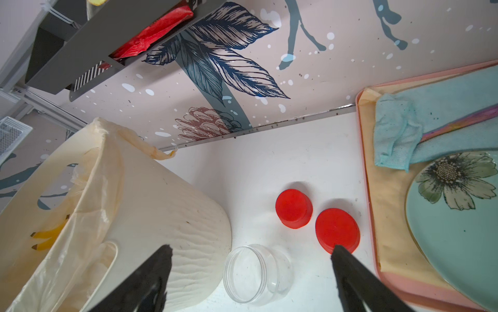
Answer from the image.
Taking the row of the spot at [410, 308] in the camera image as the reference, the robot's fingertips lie above it.
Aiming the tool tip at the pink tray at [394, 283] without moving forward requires 20.6 centimetres right and 17.9 centimetres down.
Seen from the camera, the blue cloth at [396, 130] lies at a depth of 33.0 centimetres.
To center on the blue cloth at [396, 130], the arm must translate right.
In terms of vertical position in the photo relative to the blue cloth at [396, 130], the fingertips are further down.
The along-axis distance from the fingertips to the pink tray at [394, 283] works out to 8.6 centimetres.
